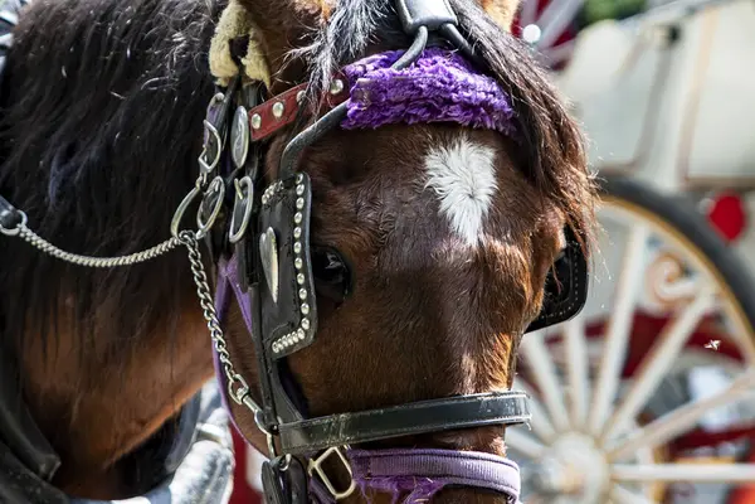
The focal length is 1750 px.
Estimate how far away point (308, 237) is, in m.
1.626
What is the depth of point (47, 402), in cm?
195.7
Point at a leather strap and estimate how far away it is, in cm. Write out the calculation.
Position in the image: (403, 420)
Edge pixels: (282, 437), (526, 402)
Span in the image = √((526 - 282)² + (437 - 402)²) = 246 px
Actual span ≈ 22.3 cm
Depth = focal length · actual span / span in the image = 1750 · 22.3 / 246 = 158.6 cm
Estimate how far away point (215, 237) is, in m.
1.773
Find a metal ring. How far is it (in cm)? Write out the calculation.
Position in the image: (247, 209)
Edge pixels: (235, 242), (248, 177)
Span in the image = √((248 - 235)² + (242 - 177)²) = 66 px
Actual span ≈ 6.5 cm
Depth = focal length · actual span / span in the image = 1750 · 6.5 / 66 = 172.3 cm
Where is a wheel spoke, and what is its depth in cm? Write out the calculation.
Position in the image: (618, 329)
Edge pixels: (595, 432), (641, 226)
Span in the image = √((641 - 595)² + (432 - 226)²) = 211 px
Actual span ≈ 38.6 cm
Depth = focal length · actual span / span in the image = 1750 · 38.6 / 211 = 320.1 cm
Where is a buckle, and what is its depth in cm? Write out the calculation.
Position in the image: (326, 480)
Edge pixels: (320, 455), (349, 495)
Span in the image = √((349 - 320)² + (495 - 455)²) = 49 px
Actual span ≈ 4.6 cm
Depth = focal length · actual span / span in the image = 1750 · 4.6 / 49 = 164.3 cm
